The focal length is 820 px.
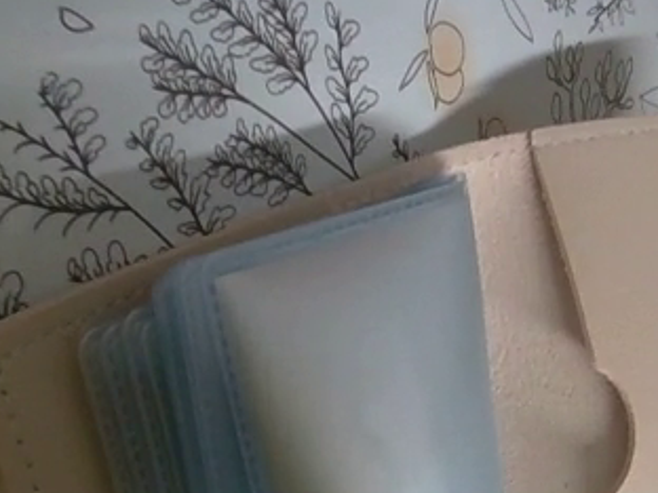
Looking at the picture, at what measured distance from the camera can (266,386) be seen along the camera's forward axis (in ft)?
0.305

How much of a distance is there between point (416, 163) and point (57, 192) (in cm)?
6.3

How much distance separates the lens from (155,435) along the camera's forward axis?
0.094 m

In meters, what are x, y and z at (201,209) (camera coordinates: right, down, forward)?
(-0.017, -0.005, 0.110)

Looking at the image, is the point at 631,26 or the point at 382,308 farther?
the point at 631,26

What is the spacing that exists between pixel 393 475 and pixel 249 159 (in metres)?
0.047

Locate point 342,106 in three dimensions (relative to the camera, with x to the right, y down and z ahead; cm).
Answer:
(0.2, -2.1, 12.8)

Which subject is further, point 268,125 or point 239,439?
point 268,125

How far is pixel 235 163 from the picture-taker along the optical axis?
0.374 feet

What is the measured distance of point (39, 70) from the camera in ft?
0.308

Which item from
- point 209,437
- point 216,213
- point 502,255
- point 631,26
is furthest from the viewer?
point 631,26

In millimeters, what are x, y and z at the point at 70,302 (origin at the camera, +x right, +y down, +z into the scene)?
(-31, 7, 96)

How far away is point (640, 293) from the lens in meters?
0.150

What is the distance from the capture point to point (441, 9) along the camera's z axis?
0.469ft

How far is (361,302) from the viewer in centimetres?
10.2

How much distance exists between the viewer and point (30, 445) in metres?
0.092

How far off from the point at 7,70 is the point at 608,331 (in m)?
0.107

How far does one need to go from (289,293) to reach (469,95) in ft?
0.228

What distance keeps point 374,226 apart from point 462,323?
0.024m

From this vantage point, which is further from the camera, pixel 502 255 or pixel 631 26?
pixel 631 26

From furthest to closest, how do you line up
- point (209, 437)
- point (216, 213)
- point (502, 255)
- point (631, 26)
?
point (631, 26)
point (502, 255)
point (216, 213)
point (209, 437)

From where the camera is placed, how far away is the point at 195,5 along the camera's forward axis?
0.108 metres

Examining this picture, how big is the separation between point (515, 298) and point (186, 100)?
0.222ft
